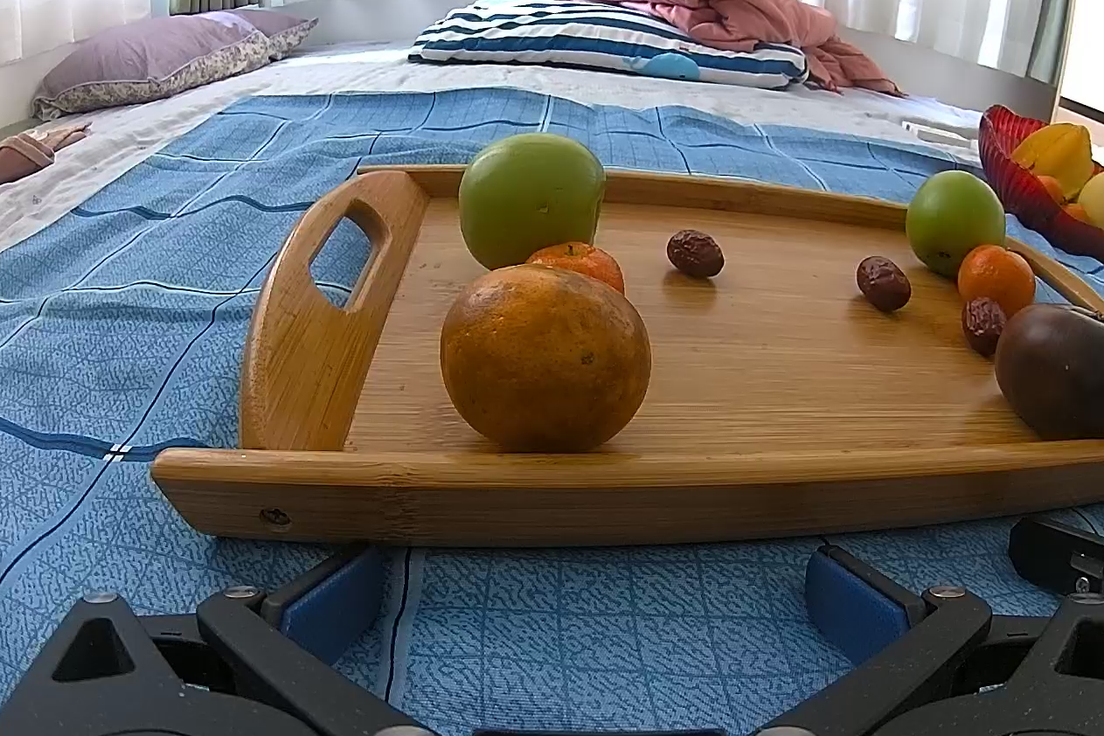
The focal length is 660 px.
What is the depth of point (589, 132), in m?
0.508
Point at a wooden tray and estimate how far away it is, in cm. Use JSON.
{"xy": [798, 411], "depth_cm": 20.5}
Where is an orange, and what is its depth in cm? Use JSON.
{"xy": [992, 273], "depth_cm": 26.6}
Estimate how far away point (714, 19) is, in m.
0.999
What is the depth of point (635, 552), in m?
0.154
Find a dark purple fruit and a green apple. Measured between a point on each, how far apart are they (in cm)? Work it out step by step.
Dark purple fruit: at (1074, 371), depth ≈ 17.7 cm
Green apple: at (531, 190), depth ≈ 22.8 cm
Offset in the image plane ≈ 19.6 cm
Depth offset = 22.8 − 17.7 = 5.1 cm
Distance = √(offset in the image plane² + depth offset²) = √(19.6² + 5.1²) = 20.3 cm
